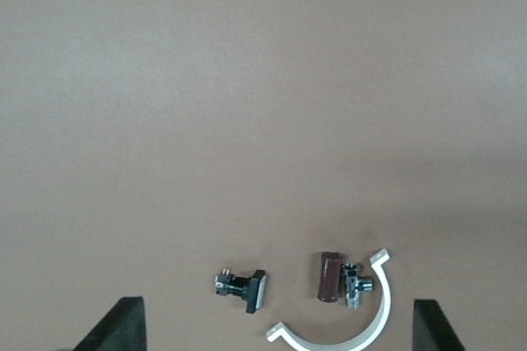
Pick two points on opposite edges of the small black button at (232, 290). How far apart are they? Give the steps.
Physical size ~ 6.6 cm
Endpoints: (215, 290), (264, 292)
Size in the image = sqrt((264 - 215)**2 + (292 - 290)**2) = 49 px
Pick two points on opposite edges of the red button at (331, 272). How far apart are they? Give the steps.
Physical size ~ 6.5 cm
Endpoints: (328, 302), (333, 253)
Size in the image = sqrt((333 - 328)**2 + (302 - 253)**2) = 49 px
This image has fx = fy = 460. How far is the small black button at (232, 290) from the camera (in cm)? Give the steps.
Distance = focal length * physical size / size in the image = 460 * 6.6 / 49 = 62.0 cm
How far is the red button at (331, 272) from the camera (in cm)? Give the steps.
Distance = focal length * physical size / size in the image = 460 * 6.5 / 49 = 61.0 cm
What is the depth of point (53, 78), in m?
0.579
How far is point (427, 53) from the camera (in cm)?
59.5
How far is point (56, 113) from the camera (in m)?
0.584
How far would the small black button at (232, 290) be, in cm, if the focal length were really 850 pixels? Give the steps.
Distance = focal length * physical size / size in the image = 850 * 6.6 / 49 = 114.5 cm
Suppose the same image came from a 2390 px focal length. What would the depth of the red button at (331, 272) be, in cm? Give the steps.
Distance = focal length * physical size / size in the image = 2390 * 6.5 / 49 = 317.0 cm
